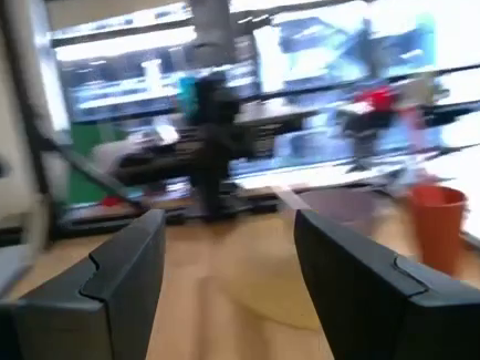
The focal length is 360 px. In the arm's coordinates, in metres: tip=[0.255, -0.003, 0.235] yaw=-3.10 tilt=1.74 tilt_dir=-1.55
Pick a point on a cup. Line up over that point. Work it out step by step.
Cup: pixel (440, 222)
Spot straight below the gripper: below the picture
Error right in the picture: about 0.262 m
Error up in the picture: about 0.314 m
Picture right, in the arm's axes = (cos(yaw), sin(yaw)) = (cos(-3.10), sin(-3.10)) = (-0.999, -0.042)
Picture up, in the arm's axes = (-sin(yaw), cos(yaw)) = (0.042, -0.999)
Move = error right * picture right + error up * picture up = 0.262 * (-0.999, -0.042) + 0.314 * (0.042, -0.999) = (-0.249, -0.325) m
Goal = tip + move = (0.255, -0.003) + (-0.249, -0.325) = (0.006, -0.328) m
Distance to move = sqrt((-0.249)^2 + (-0.325)^2) = 0.409 m
Lined up to begin with (within 0.02 m)? 0.409 >= 0.02, so no
